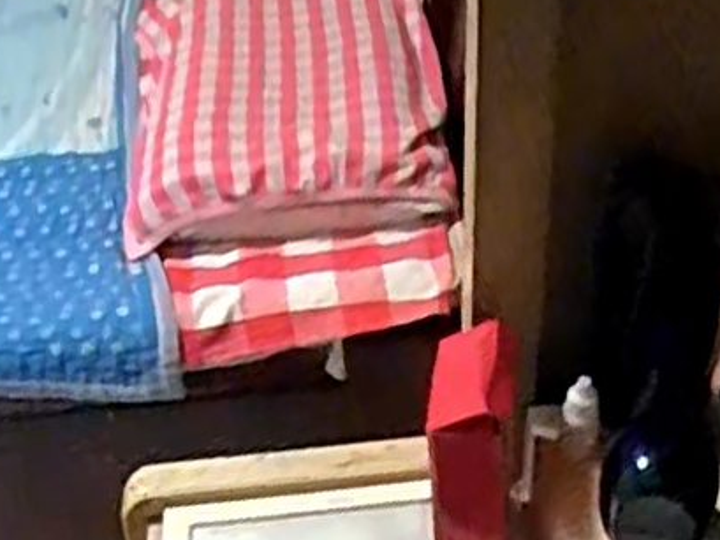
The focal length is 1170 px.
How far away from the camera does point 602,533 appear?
614 millimetres

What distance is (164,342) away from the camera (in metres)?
1.287

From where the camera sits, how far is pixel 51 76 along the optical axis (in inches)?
63.91

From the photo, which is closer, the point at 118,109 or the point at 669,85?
the point at 669,85

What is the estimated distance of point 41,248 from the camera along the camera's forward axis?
1413mm

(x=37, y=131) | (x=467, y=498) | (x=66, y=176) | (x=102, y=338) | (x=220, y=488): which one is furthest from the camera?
(x=37, y=131)

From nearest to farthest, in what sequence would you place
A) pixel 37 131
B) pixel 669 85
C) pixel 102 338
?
pixel 669 85, pixel 102 338, pixel 37 131

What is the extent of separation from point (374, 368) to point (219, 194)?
0.884 ft

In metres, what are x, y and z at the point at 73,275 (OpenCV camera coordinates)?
(-0.332, 0.006, 1.342)

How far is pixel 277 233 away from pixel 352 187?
112 mm

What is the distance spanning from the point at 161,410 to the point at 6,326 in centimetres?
20.6

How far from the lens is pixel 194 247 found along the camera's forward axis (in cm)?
138.0

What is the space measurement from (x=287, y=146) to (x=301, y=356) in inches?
9.82

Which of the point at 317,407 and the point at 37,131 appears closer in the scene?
the point at 317,407

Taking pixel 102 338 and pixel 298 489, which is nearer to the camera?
pixel 298 489

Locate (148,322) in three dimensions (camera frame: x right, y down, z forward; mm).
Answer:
(-232, 58, 1279)

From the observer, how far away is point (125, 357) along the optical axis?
4.219 ft

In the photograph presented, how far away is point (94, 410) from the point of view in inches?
53.88

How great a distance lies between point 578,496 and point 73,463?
0.930m

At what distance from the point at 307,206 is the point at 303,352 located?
17.0cm

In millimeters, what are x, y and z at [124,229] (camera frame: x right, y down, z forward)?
(-279, -48, 1376)

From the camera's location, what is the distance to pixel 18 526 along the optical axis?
1515mm

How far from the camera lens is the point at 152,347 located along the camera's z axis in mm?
1274
